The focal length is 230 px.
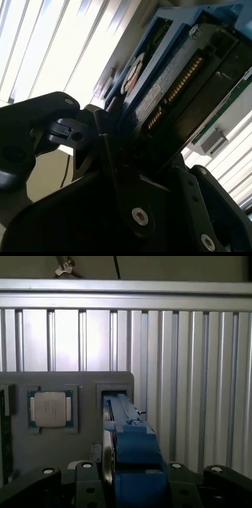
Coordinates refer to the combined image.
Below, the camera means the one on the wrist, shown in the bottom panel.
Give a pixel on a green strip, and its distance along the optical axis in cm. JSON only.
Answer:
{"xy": [6, 432], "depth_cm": 26.4}

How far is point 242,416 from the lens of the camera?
325 millimetres

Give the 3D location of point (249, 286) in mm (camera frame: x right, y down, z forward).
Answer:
(159, -123, 310)

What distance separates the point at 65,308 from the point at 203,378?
0.20 meters

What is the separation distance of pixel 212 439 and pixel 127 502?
0.821ft

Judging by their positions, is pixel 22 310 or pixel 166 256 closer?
pixel 22 310

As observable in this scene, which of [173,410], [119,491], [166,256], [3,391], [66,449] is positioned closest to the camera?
[119,491]

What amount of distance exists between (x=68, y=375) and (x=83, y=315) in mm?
78

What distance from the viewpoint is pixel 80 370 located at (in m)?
0.29

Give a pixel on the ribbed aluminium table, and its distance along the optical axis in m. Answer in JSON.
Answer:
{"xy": [210, 385], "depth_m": 0.316}

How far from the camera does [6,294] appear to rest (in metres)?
0.27

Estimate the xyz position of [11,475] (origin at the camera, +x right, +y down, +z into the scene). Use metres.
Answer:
(-0.140, 0.114, 0.268)

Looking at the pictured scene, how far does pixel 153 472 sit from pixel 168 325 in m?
0.23

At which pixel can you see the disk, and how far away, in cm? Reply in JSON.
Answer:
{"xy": [131, 444], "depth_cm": 11.2}

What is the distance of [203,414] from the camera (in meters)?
0.32

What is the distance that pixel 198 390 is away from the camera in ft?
1.03

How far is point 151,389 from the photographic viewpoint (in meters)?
0.30

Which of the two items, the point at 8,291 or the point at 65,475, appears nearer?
the point at 65,475

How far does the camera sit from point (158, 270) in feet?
3.50

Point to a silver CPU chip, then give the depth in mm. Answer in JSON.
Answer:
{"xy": [50, 409], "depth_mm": 267}

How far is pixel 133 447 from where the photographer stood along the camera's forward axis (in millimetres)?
112
